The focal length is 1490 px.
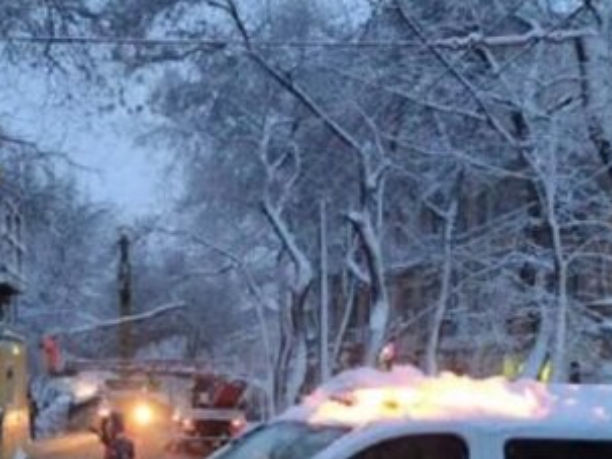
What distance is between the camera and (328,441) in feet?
27.5

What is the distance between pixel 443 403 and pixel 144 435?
39.5 meters

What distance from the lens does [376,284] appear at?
2871 centimetres

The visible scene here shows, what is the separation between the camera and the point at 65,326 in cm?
6808

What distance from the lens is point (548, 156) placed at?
941 inches

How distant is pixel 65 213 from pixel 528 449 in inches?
812

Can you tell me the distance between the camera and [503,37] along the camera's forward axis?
19.9 meters

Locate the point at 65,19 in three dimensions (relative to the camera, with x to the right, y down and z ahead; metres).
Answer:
(-3.44, -3.00, 21.18)

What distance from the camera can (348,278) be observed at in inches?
1490

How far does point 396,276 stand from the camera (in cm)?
4248

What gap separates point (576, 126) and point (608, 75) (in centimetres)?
568

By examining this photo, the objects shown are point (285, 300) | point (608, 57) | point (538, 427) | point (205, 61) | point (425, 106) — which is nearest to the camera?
point (538, 427)

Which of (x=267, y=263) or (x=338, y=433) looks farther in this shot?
(x=267, y=263)

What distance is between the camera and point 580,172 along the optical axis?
28.6m

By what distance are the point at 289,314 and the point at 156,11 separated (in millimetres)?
13375

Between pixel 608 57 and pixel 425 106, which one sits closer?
pixel 608 57

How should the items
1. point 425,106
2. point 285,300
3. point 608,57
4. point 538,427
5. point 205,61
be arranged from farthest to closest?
1. point 285,300
2. point 205,61
3. point 425,106
4. point 608,57
5. point 538,427

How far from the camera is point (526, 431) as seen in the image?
27.0ft

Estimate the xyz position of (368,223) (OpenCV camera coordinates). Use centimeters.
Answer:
(118, -12, 2830)

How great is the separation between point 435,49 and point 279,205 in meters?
13.6

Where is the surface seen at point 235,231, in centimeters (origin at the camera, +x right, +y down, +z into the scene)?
(-195, 5, 4104)

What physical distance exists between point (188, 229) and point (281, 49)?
1336cm

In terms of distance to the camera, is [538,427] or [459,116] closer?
[538,427]
